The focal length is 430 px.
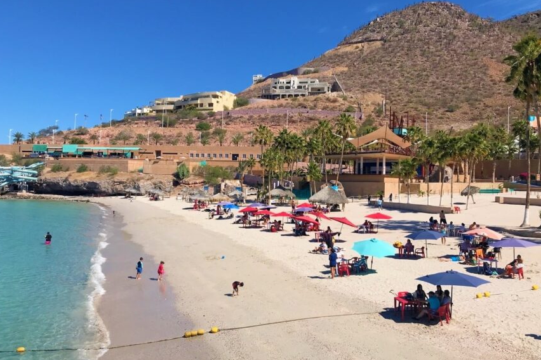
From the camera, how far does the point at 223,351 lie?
1020 centimetres

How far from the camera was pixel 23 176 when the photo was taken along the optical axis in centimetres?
7144

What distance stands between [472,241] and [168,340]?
44.9 ft

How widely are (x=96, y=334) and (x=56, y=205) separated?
51639 millimetres

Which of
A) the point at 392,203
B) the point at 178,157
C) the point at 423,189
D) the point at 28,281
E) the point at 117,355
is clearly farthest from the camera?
the point at 178,157

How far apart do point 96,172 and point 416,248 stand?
63.0 metres

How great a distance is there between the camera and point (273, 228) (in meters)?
27.4

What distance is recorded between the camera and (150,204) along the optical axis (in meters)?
52.5

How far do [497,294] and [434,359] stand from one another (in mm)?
5072

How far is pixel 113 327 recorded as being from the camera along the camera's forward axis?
12.2m

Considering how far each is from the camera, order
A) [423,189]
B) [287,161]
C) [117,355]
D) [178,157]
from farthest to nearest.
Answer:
[178,157] > [287,161] > [423,189] > [117,355]

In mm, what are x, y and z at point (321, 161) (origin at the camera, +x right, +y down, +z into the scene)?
(7563, -2773, 63714)

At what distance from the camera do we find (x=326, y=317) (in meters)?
11.8

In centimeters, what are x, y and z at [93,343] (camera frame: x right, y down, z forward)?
(-461, 425, 1119)

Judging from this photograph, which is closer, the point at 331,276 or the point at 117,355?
the point at 117,355

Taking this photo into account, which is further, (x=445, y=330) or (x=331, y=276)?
(x=331, y=276)

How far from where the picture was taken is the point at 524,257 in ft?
56.9

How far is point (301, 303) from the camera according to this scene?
13151mm

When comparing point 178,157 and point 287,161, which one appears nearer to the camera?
point 287,161

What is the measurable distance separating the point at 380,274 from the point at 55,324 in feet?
35.5

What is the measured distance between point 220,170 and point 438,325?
5882 centimetres

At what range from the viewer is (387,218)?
2476 centimetres

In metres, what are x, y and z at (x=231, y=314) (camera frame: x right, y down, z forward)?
(-1.15, 3.96, 12.70)
